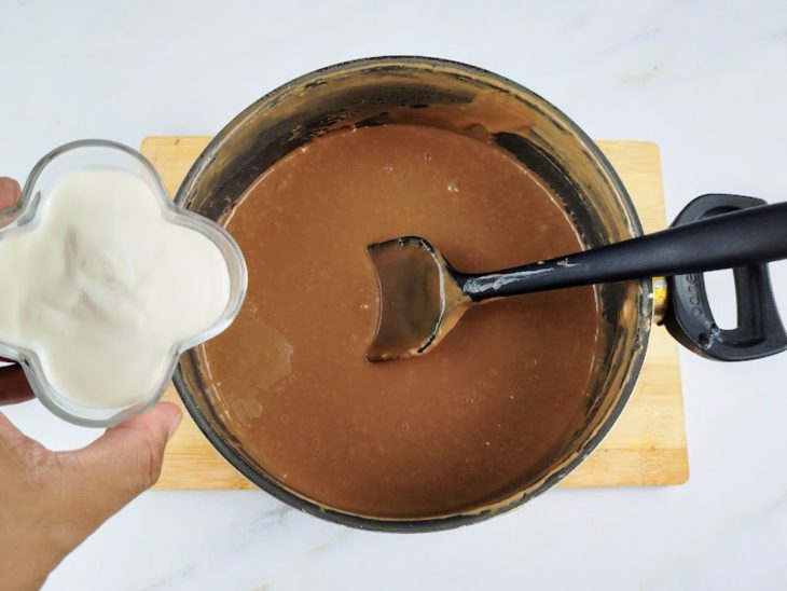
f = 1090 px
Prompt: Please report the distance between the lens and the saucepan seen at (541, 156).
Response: 0.54 metres

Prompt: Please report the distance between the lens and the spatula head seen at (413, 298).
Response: 0.53 metres

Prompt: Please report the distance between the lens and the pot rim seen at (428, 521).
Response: 0.49 metres

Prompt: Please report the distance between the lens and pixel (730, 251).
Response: 0.45 metres

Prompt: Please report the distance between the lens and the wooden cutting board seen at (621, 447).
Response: 0.59 metres

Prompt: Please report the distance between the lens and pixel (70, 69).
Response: 0.65 metres

